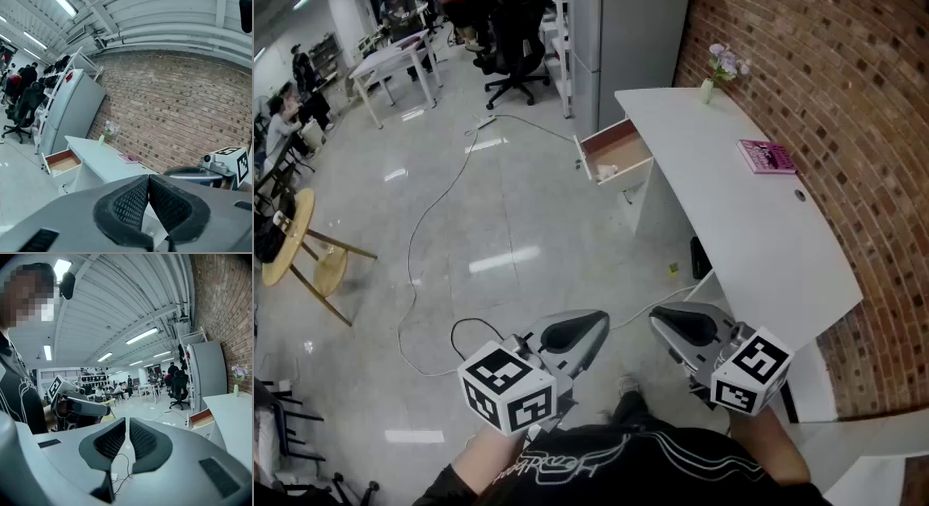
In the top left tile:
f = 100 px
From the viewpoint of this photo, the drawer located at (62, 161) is 0.97 m away.
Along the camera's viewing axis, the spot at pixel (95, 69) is 1.92 m out.
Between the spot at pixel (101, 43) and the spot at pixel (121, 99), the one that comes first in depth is the spot at pixel (121, 99).
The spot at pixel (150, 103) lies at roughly 1.26 m from the camera.
